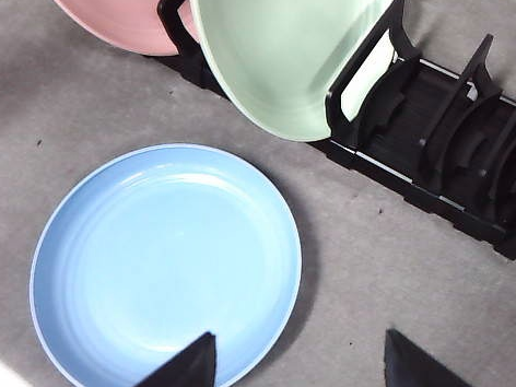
Is there more horizontal room between the pink plate seen at (112, 1) and the left edge of the photo than between it and the right edge? no
To centre the blue plate seen at (173, 246) by trimming the frame, which side should I trim, left or right? right
If this photo were rotated 360 degrees, which side would the black slotted rack seen at (457, 160) be on, right or left? right
